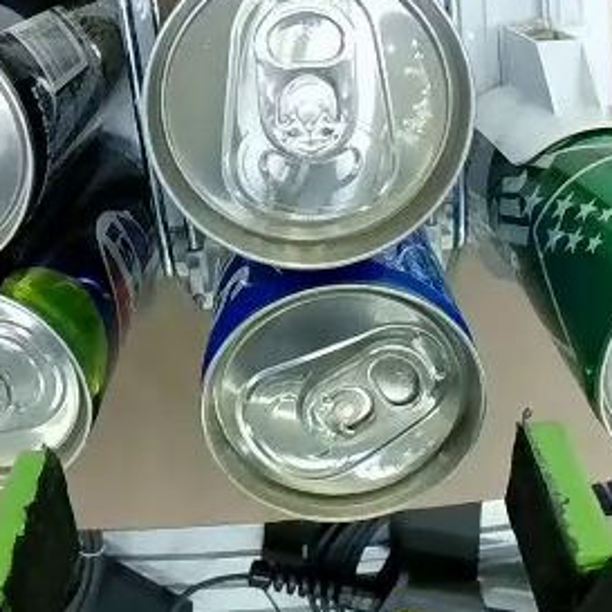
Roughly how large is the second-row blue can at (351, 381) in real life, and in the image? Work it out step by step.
Real span: about 5.0 cm
Endpoints: (202, 401), (480, 364)
Span in the image = sqrt((480 - 202)^2 + (401 - 364)^2) = 280 px
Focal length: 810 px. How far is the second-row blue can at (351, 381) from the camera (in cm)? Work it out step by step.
Distance = focal length * real span / span in the image = 810 * 5.0 / 280 = 14.5 cm
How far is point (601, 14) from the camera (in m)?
0.241
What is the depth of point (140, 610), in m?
0.538
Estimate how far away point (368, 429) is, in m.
0.143
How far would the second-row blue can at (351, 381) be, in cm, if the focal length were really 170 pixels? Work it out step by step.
Distance = focal length * real span / span in the image = 170 * 5.0 / 280 = 3.0 cm
